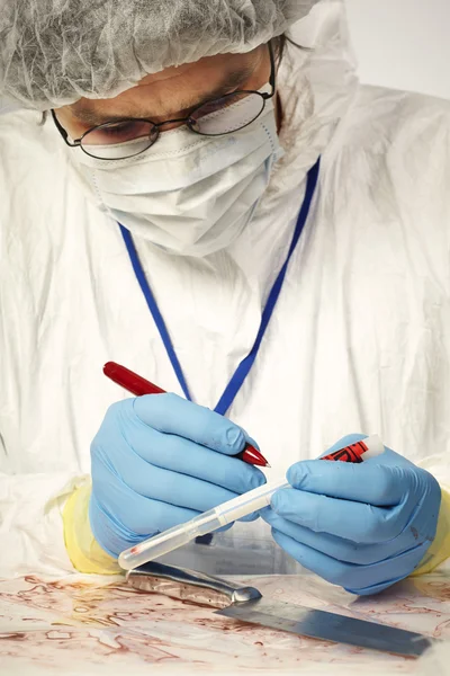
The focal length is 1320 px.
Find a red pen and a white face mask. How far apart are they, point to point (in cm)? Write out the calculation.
Red pen: at (152, 389), depth ≈ 86.2 cm
White face mask: at (188, 186), depth ≈ 89.5 cm
Gap across the image ≈ 13.8 cm
Depth gap = 89.5 − 86.2 = 3.3 cm
Total distance = √(gap across the image² + depth gap²) = √(13.8² + 3.3²) = 14.2 cm
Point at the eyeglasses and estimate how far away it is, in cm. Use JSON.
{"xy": [196, 122], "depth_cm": 89.1}
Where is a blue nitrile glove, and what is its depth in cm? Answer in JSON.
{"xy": [357, 518], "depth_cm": 79.0}
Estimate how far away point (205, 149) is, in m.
0.895
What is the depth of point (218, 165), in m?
0.899
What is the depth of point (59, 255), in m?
1.023
